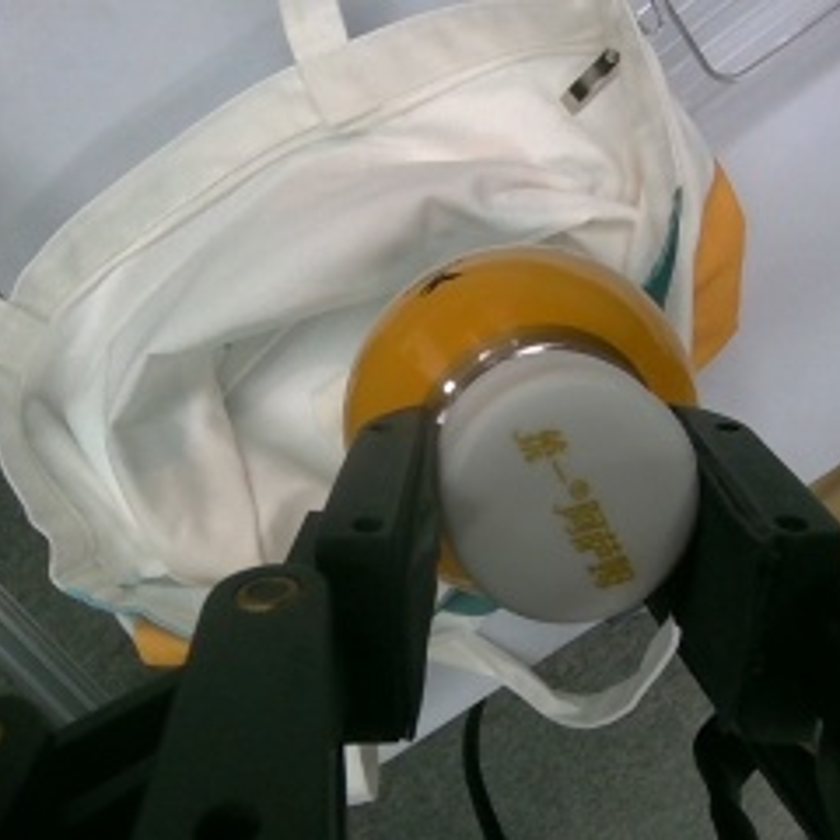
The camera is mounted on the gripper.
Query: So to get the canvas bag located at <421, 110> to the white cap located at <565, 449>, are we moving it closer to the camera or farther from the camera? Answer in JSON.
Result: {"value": "closer"}
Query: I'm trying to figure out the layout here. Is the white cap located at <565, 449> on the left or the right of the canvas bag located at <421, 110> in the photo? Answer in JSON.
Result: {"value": "right"}
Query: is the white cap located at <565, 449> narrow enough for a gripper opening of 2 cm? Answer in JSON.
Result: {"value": false}
